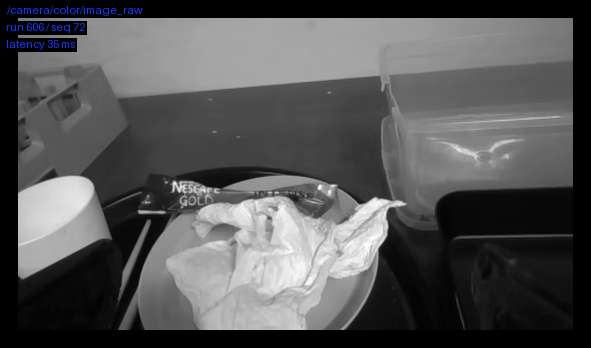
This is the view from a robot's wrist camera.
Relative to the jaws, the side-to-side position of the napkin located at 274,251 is 1.8 centimetres left.
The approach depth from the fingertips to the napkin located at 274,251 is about 16.7 centimetres.
